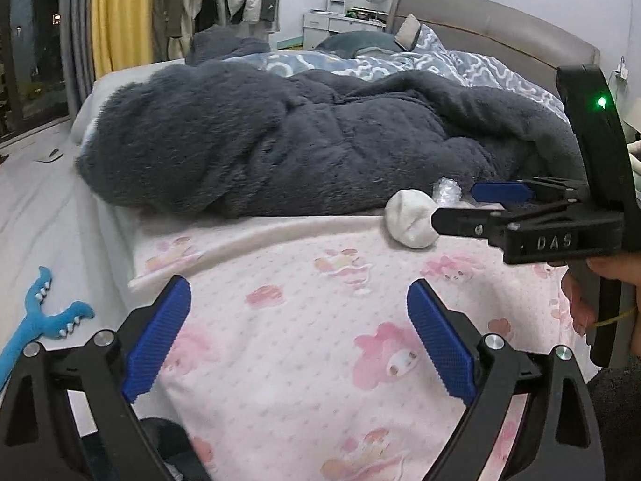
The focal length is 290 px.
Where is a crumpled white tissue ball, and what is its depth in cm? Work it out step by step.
Position in the image: (409, 218)
Edge pixels: (410, 189), (412, 248)
Size in the image = √((412 − 410)² + (248 − 189)²) = 59 px
True size ≈ 6.2 cm
Depth = focal length × true size / size in the image = 290 × 6.2 / 59 = 30.5 cm
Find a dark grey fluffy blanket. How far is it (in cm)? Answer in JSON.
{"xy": [299, 144], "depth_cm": 30.8}
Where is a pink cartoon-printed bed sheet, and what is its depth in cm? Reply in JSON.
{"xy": [299, 340], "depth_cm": 19.3}
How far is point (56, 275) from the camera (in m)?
0.651
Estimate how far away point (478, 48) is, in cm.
135.5
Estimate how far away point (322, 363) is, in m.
0.178
